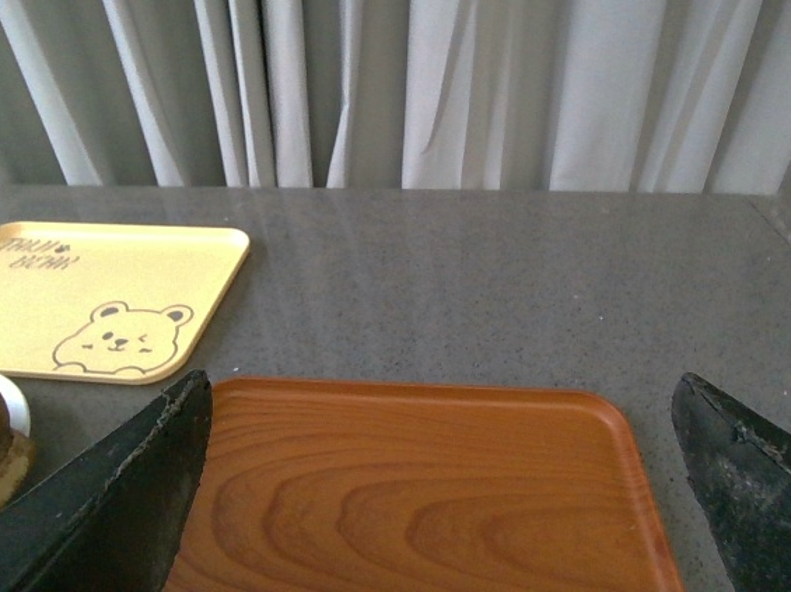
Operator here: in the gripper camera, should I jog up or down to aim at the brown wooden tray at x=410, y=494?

down

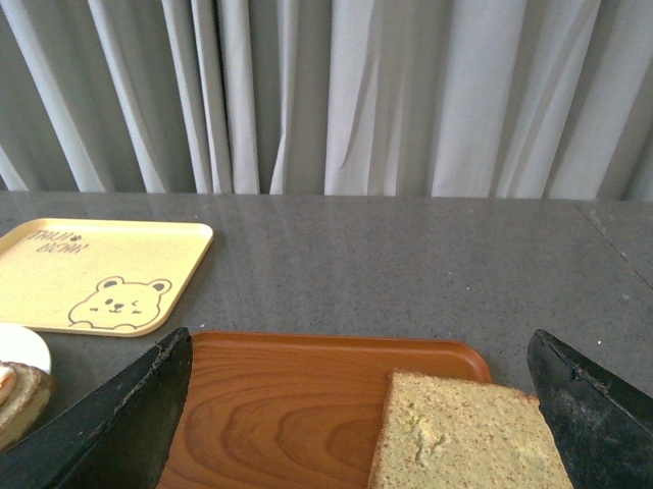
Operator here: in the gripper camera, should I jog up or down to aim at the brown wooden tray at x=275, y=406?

down

